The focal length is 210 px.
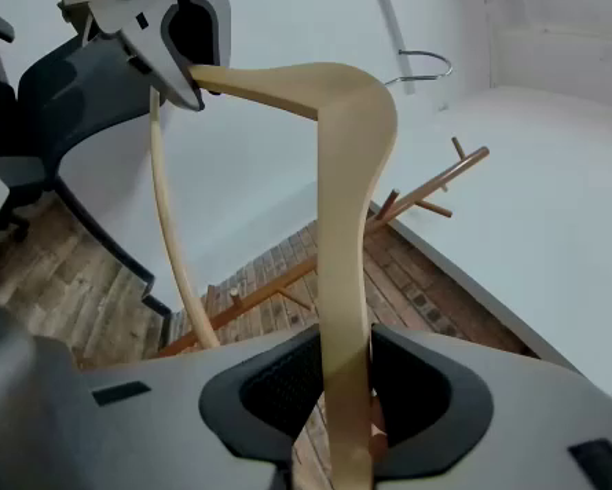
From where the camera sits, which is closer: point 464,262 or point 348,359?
point 348,359

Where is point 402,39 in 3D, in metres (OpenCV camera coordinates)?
(0.474, -1.159, 0.750)

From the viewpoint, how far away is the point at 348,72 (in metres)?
0.10

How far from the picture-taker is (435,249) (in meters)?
0.51

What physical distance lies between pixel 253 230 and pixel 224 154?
0.41 metres

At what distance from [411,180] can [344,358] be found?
0.81 meters

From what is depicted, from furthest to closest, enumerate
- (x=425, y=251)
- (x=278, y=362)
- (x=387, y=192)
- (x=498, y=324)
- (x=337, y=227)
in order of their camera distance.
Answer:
(x=387, y=192)
(x=425, y=251)
(x=498, y=324)
(x=337, y=227)
(x=278, y=362)

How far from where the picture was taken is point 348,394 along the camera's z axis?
0.288 ft

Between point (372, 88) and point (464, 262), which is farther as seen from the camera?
point (464, 262)

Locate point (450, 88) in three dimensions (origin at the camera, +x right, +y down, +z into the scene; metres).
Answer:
(0.908, -1.038, 0.920)

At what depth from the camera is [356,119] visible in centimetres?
10.1

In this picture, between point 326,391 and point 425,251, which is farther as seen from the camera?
point 425,251

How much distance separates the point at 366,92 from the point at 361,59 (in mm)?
1172

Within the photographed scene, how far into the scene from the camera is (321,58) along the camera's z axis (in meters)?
0.81

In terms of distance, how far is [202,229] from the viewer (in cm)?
109.5

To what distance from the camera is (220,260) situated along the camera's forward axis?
1178mm

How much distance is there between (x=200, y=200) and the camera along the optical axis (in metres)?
1.03

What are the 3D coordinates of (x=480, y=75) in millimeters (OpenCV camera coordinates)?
(1217, -1251, 865)

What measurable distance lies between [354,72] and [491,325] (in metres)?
0.64

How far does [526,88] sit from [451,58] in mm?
668

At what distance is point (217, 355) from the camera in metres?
0.08

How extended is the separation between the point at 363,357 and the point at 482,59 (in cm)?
198.8

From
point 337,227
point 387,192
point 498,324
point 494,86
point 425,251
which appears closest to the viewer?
point 337,227
